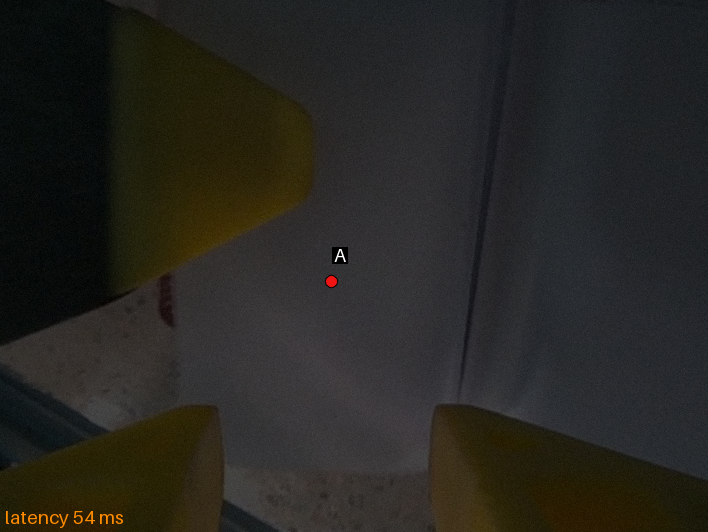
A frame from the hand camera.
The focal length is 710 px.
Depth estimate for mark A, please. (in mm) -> 151 mm
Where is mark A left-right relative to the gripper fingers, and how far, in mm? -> 2 mm to the right
